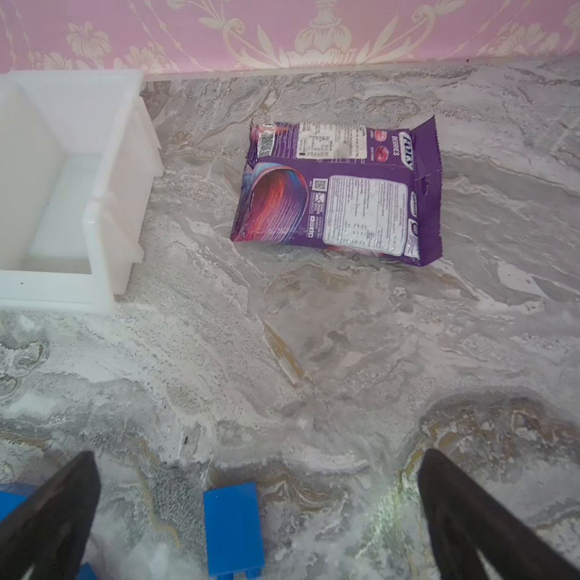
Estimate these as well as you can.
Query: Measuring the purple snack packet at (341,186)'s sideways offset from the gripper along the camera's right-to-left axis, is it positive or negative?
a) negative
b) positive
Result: a)
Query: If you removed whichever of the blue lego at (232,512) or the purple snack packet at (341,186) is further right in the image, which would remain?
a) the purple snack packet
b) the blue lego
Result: b)
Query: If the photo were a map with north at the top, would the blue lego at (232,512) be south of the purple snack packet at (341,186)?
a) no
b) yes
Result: b)
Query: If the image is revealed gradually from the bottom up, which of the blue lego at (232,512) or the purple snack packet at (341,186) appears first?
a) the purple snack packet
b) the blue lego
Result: b)
